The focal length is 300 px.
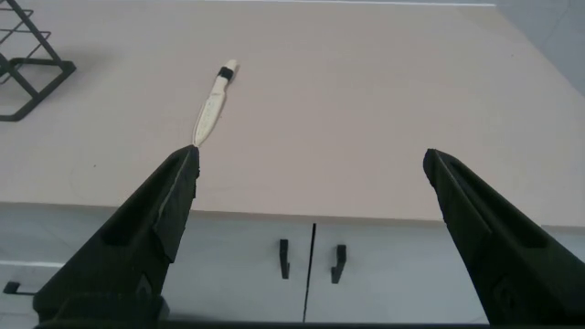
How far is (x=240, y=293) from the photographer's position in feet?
2.013

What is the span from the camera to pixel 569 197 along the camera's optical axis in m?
0.342

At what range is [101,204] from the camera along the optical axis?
334 mm

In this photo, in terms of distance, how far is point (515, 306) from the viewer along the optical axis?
0.076m

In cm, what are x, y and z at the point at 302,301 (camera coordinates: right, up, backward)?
(2.4, -29.0, -63.9)

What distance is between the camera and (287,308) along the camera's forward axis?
687 mm

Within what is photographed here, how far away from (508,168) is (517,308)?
367 mm

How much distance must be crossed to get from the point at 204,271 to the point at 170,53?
0.397m

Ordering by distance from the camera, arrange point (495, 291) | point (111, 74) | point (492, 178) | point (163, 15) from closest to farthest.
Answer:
point (495, 291)
point (492, 178)
point (111, 74)
point (163, 15)

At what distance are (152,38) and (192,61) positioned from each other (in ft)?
0.419

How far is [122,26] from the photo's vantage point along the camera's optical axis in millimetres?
613

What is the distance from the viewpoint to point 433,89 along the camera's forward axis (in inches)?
18.86

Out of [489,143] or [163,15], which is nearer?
[489,143]

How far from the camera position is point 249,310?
0.715 m

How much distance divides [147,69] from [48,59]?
176 mm

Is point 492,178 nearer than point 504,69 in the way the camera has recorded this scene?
Yes

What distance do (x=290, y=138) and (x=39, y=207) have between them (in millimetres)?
302

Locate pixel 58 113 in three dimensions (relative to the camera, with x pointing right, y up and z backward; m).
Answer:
(-0.339, 0.076, -0.433)

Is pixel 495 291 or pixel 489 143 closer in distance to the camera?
pixel 495 291

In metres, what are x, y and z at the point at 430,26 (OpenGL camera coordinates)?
(0.292, 0.289, -0.617)

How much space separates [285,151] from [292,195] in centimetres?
6.9

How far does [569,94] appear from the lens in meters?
0.471

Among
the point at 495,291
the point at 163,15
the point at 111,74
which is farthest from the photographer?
the point at 163,15
